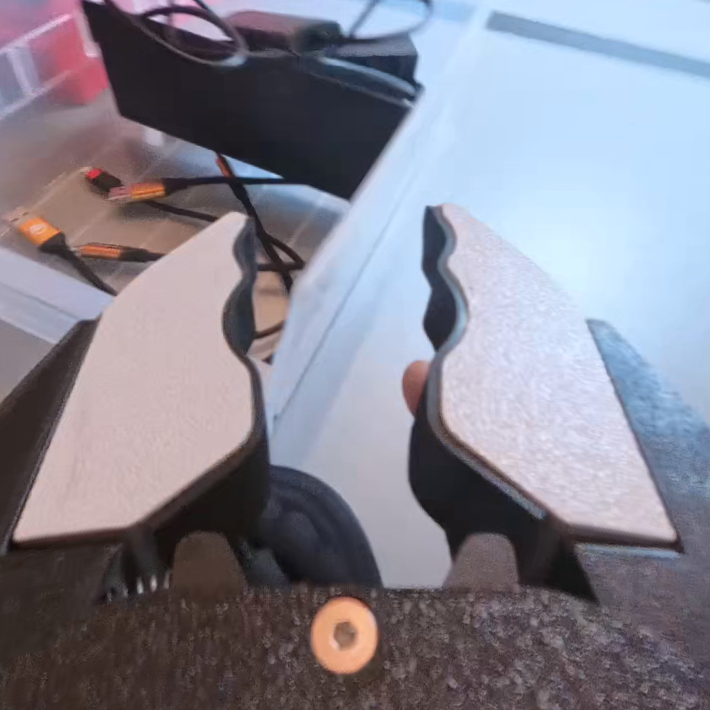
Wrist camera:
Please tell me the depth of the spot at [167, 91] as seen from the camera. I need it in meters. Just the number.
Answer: 0.264
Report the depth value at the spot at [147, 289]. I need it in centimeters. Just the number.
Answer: 9.8
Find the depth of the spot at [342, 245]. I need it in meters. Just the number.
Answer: 0.173
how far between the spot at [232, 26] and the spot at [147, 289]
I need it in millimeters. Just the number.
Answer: 205
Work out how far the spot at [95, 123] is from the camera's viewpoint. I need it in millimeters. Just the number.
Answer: 313
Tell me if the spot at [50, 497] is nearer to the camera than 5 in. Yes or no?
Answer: yes
